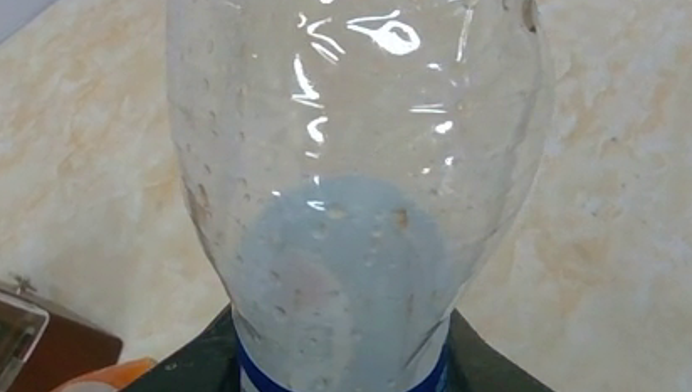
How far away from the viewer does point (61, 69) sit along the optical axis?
23.97 inches

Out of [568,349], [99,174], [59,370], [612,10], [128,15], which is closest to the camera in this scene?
[568,349]

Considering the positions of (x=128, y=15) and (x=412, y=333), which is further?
(x=128, y=15)

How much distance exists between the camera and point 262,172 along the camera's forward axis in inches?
3.25

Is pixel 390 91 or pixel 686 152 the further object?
pixel 686 152

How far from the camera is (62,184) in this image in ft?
1.789

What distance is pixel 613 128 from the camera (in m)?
0.447

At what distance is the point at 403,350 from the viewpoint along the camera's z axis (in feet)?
0.279

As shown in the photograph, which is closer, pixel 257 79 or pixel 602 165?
pixel 257 79

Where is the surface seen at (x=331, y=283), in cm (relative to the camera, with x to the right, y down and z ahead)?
(-0.2, 1.0, 8.1)

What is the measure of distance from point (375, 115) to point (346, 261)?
1.7cm

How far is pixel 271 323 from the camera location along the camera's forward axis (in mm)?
84

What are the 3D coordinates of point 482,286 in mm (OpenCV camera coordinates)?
(79, 52, 419)

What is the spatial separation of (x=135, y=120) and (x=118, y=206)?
0.075 m

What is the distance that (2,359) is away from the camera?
1.304ft

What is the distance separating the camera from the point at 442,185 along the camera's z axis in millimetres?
84

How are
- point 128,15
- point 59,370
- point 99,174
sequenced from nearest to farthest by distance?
point 59,370, point 99,174, point 128,15

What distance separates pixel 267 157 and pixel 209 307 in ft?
1.290

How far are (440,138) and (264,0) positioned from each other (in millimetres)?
26

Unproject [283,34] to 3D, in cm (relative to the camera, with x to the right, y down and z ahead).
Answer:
(-0.7, -1.9, 8.4)

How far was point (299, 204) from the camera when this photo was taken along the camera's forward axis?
8.1 centimetres

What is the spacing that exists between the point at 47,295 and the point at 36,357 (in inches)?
3.97

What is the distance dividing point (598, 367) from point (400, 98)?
0.340 m
